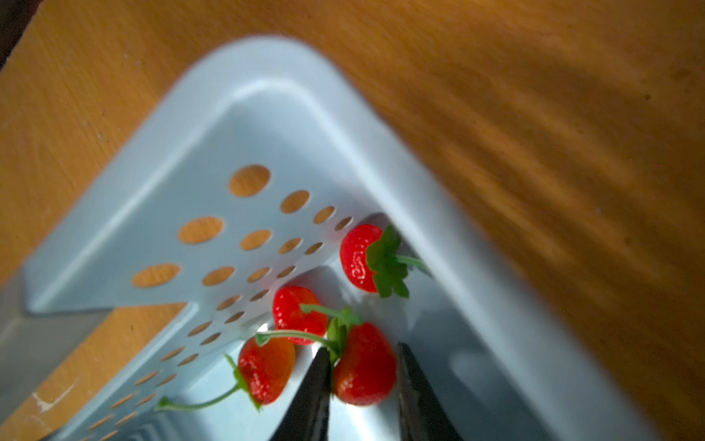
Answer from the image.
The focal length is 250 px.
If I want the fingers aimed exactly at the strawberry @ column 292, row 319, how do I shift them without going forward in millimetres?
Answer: Left: 25 millimeters; up: 11 millimeters.
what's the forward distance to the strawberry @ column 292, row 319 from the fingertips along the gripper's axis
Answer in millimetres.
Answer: 8 millimeters.
